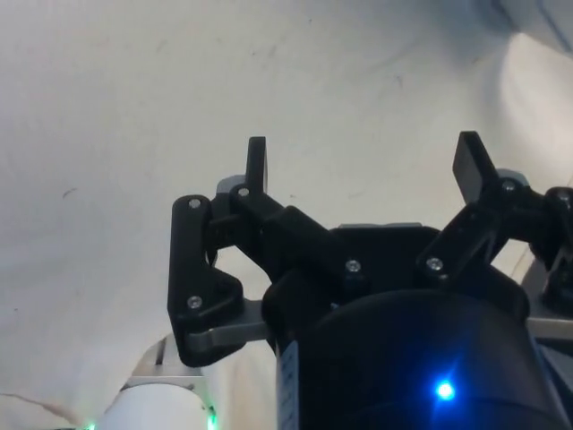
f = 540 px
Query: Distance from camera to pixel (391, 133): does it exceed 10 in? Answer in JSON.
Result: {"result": true}
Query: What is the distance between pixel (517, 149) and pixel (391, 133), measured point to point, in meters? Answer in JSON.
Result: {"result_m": 0.152}
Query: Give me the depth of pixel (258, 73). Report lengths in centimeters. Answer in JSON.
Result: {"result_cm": 51.3}
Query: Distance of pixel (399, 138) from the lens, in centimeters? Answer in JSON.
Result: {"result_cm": 57.9}
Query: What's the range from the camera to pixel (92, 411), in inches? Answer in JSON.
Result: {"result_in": 26.9}
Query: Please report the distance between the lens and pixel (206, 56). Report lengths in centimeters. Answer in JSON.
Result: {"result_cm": 49.7}
